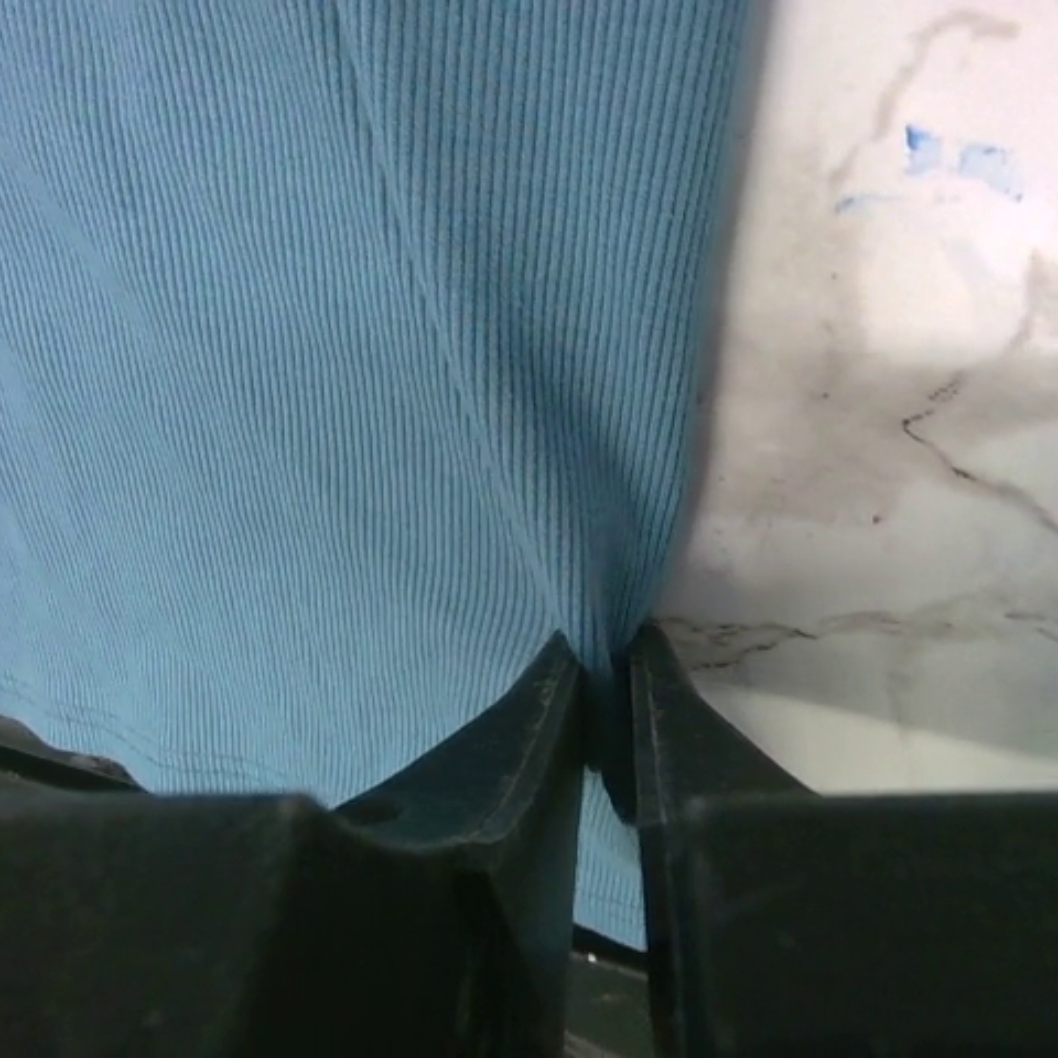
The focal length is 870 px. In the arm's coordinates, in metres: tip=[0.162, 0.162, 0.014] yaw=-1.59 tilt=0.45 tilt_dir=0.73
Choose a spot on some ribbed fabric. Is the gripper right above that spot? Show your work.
Ribbed fabric: at (318, 292)
Going straight down, the gripper lands at: (609, 648)
Error right in the image ≈ -0.046 m
Error up in the image ≈ 0.057 m
Image right, in the arm's axes = (cos(yaw), sin(yaw)) = (cos(-1.59), sin(-1.59)) = (-0.019, -1.000)
Image up, in the arm's axes = (-sin(yaw), cos(yaw)) = (1.000, -0.019)
Move = error right × image right + error up × image up = -0.046 × (-0.019, -1.000) + 0.057 × (1.000, -0.019) = (0.058, 0.045) m
Goal = tip + move = (0.162, 0.162) + (0.058, 0.045) = (0.220, 0.207) m
Distance to move = √(0.058² + 0.045²) = 0.073 m
Lined up (within 0.02 m)? 0.073 ≥ 0.02, so no
